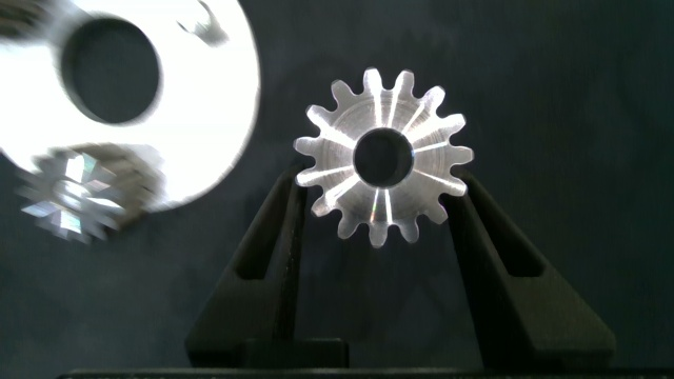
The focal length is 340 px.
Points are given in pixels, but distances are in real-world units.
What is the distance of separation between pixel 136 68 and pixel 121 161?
46 mm

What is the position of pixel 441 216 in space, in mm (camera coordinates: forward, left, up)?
(97, -28, -7)

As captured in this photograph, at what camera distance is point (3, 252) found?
188 mm

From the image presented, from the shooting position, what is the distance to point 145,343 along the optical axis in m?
0.203

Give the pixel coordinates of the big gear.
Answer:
(383, 158)

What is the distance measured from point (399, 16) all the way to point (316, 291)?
15.0 cm

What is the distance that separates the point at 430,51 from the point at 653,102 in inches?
4.62

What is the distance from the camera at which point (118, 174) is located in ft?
0.510

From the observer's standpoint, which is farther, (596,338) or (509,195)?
(509,195)

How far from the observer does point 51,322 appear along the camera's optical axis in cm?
19.9

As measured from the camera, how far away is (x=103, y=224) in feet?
0.494

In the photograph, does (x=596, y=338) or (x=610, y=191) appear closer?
(x=596, y=338)

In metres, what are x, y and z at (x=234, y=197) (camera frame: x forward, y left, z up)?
(0.182, 0.057, -0.004)

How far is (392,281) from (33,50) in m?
0.211

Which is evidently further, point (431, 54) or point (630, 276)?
point (630, 276)

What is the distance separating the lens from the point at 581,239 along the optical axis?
0.189 metres

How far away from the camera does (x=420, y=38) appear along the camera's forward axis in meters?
0.163

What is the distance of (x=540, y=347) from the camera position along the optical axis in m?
0.062
